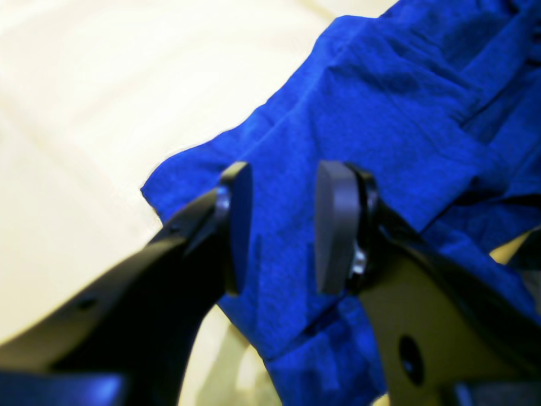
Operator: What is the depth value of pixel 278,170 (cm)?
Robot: The camera sees pixel 278,170 at a depth of 17.4 cm.
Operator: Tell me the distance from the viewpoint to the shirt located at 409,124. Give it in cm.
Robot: Along the camera's viewing axis, the shirt located at 409,124 is 18.7 cm out.
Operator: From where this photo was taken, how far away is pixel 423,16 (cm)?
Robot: From the viewpoint of this photo, pixel 423,16 is 22.4 cm away.
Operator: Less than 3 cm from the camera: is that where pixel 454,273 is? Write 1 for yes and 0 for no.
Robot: 0
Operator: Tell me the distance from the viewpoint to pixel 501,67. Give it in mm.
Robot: Pixel 501,67 lies at roughly 219 mm from the camera.
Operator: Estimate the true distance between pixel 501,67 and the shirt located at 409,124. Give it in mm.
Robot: The direct distance between pixel 501,67 and the shirt located at 409,124 works out to 109 mm.
